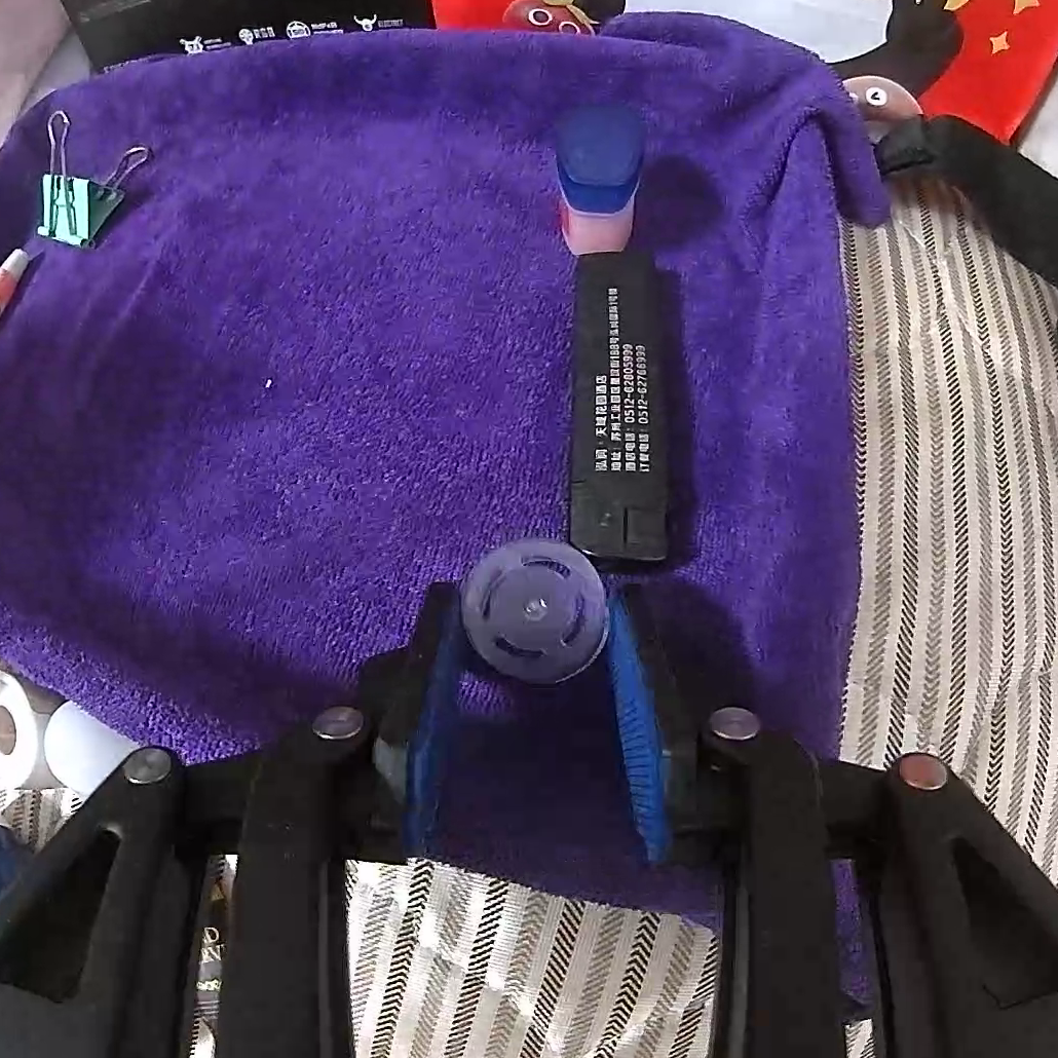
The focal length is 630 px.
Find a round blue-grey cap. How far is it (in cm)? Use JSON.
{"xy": [534, 613], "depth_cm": 11.1}
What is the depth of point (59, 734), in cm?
9.4
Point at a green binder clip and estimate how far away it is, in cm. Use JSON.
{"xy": [77, 208], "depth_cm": 18.2}
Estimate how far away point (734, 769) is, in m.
0.069
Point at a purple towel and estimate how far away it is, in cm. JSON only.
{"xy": [339, 320], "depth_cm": 16.3}
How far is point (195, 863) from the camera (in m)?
0.058
